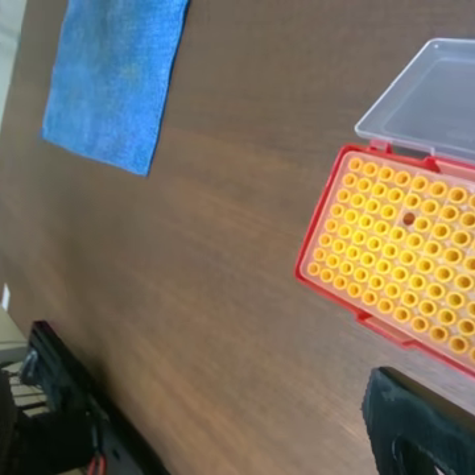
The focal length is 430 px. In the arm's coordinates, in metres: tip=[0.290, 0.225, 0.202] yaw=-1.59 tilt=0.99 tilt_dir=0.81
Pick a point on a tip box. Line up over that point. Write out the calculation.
Tip box: pixel (454, 279)
Where the gripper would land: (436, 334)
Offset right in the image ≈ 0.007 m
Offset up in the image ≈ 0.026 m
Image right, in the arm's axes = (cos(yaw), sin(yaw)) = (cos(-1.59), sin(-1.59)) = (-0.019, -1.000)
Image up, in the arm's axes = (-sin(yaw), cos(yaw)) = (1.000, -0.019)
Move = offset right × image right + offset up × image up = 0.007 × (-0.019, -1.000) + 0.026 × (1.000, -0.019) = (0.026, -0.007) m
Goal = tip + move = (0.290, 0.225) + (0.026, -0.007) = (0.316, 0.218) m
Length of the move = √(0.026² + (-0.007)²) = 0.027 m
Already lined up (within 0.02 m)? 0.027 ≥ 0.02, so no
